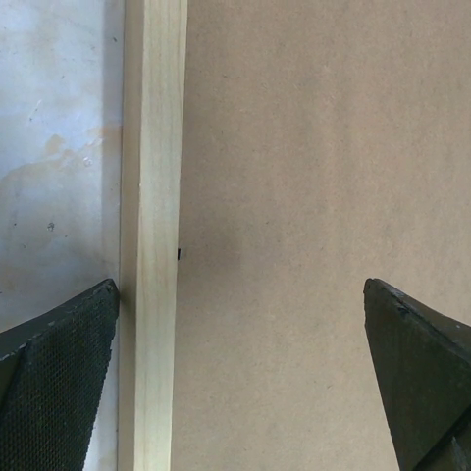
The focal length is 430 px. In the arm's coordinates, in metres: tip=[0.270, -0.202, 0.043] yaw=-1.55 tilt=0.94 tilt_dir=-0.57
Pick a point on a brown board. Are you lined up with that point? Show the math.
Brown board: at (356, 97)
Going straight down, the gripper lands at: (202, 277)
Error right in the image: about 0.087 m
Error up in the image: about 0.078 m
Image right, in the arm's axes = (cos(yaw), sin(yaw)) = (cos(-1.55), sin(-1.55)) = (0.021, -1.000)
Image up, in the arm's axes = (-sin(yaw), cos(yaw)) = (1.000, 0.021)
Move = error right * image right + error up * image up = 0.087 * (0.021, -1.000) + 0.078 * (1.000, 0.021) = (0.080, -0.085) m
Goal = tip + move = (0.270, -0.202) + (0.080, -0.085) = (0.350, -0.287) m
Distance to move = sqrt(0.080^2 + (-0.085)^2) = 0.117 m
Lined up (within 0.02 m)? 0.117 >= 0.02, so no
